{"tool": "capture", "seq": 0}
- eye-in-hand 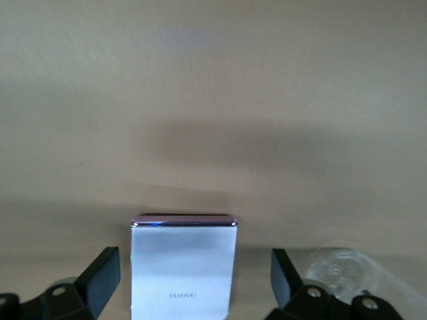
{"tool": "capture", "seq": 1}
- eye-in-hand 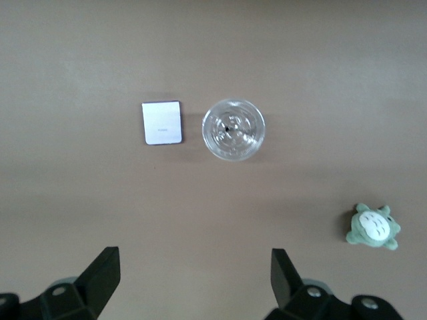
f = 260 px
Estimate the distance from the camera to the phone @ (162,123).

0.536 meters.

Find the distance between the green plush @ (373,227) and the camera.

0.529 meters.

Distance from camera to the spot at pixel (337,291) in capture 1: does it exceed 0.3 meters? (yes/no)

Yes.

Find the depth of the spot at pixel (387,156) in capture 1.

0.562 meters.

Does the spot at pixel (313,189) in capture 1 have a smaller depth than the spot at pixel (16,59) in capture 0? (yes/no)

No.

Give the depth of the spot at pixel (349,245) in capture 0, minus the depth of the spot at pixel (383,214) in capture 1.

-0.350 meters.

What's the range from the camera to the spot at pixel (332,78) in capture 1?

0.531 meters.

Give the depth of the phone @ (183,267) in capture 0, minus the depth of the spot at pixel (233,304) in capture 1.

-0.438 meters.

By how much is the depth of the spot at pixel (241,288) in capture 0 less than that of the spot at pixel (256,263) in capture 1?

0.391 meters.

